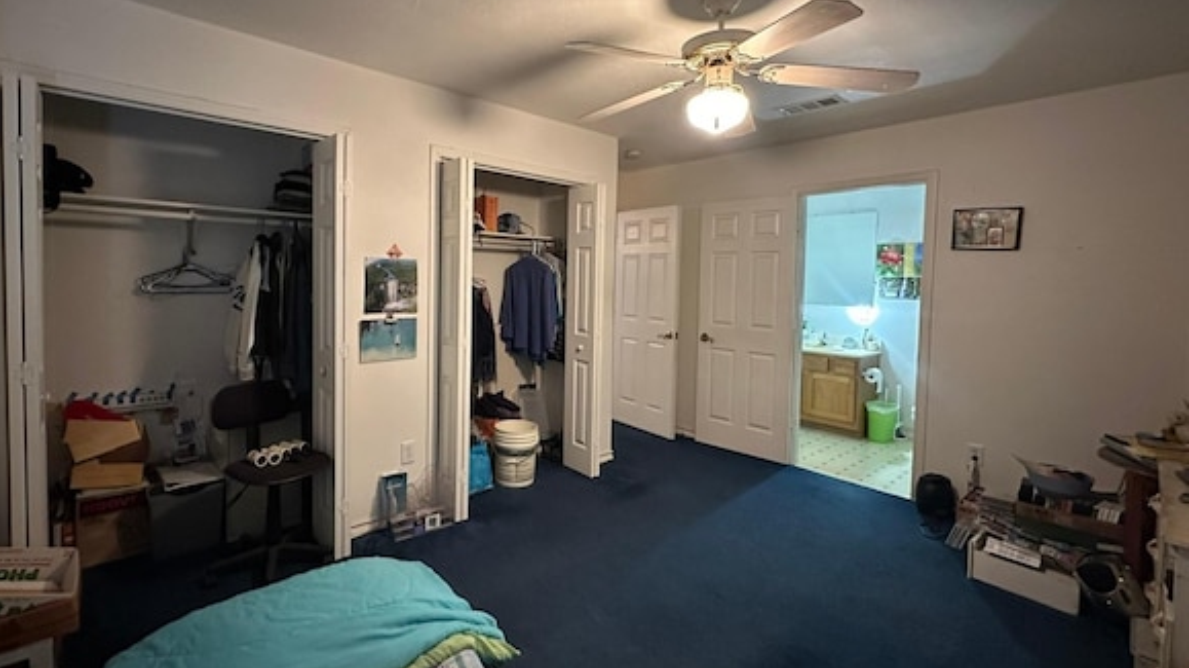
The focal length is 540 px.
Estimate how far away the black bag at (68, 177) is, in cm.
242.0
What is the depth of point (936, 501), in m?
3.25
